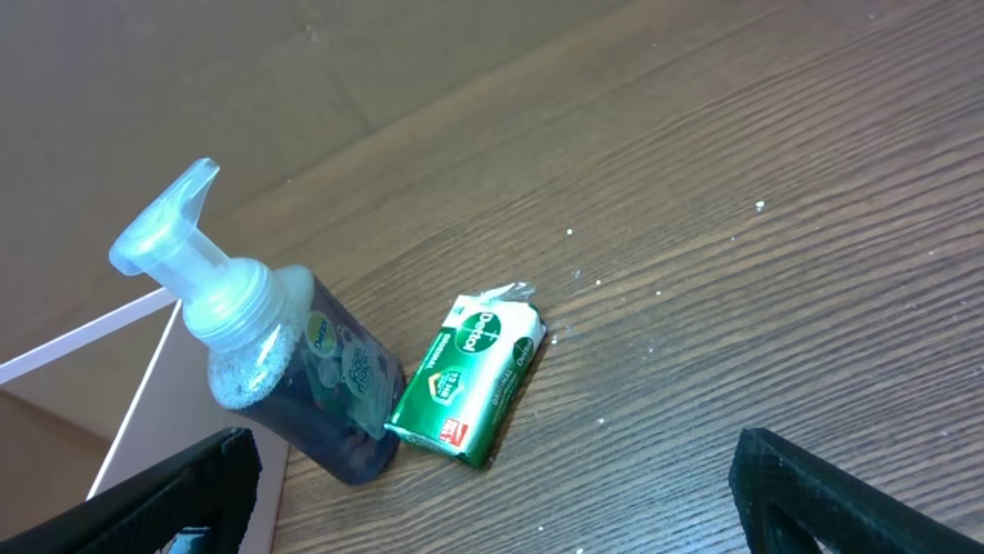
Q1. the green soap bar, width
(in centimeters) Answer in JSON.
A1. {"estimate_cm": 5.5}

Q2. Checking: how far is the pump soap bottle from my camera right now, in centimeters? Answer in JSON.
A2. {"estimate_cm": 21.9}

